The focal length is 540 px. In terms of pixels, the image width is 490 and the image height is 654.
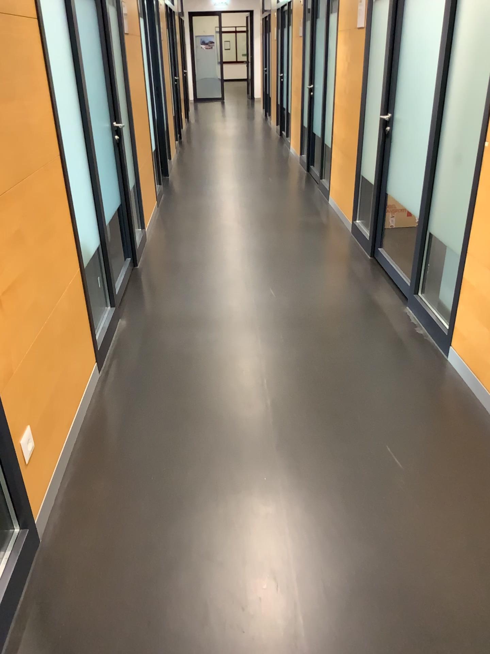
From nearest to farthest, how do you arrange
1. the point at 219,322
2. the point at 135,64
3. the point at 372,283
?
the point at 219,322
the point at 372,283
the point at 135,64

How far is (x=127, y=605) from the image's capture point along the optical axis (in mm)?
1593

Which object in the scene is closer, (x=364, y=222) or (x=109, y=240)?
(x=109, y=240)

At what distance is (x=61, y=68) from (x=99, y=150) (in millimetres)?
677

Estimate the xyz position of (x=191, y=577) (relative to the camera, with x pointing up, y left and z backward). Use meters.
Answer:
(-0.80, 0.16, -1.67)

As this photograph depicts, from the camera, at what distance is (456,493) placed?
1.96 m

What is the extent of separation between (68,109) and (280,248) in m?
2.34

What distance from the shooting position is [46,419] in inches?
75.9

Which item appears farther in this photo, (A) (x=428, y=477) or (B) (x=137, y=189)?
(B) (x=137, y=189)

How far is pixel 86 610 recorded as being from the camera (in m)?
1.58

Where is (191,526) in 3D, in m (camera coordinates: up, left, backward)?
(-0.71, 0.18, -1.85)

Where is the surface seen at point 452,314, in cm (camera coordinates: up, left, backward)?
(3, -108, -281)

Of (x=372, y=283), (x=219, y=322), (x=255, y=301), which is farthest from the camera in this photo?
(x=372, y=283)

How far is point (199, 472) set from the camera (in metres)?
2.09

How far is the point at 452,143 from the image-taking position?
2725mm

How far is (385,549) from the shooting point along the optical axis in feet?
5.74

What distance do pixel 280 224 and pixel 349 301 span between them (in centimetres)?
168

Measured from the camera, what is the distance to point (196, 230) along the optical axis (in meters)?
4.86

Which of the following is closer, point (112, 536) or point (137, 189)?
point (112, 536)

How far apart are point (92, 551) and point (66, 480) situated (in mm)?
374

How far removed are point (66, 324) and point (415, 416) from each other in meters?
1.55

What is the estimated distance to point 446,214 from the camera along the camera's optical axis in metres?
2.84

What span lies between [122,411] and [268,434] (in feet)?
2.23
